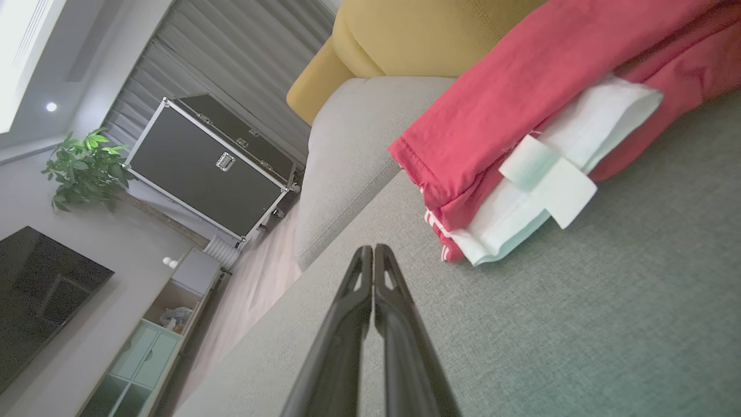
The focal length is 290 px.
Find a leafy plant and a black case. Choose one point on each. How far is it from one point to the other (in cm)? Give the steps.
Leafy plant: pixel (87, 167), depth ~ 246.6 cm
Black case: pixel (215, 167), depth ~ 244.2 cm
Difference across the image ~ 121.2 cm
Depth difference = 246.6 - 244.2 = 2.4 cm
Distance = sqrt(difference across the image**2 + depth difference**2) = sqrt(121.2**2 + 2.4**2) = 121.2 cm
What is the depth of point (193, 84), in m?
3.08
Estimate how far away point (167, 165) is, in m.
2.37
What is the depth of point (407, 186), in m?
0.35
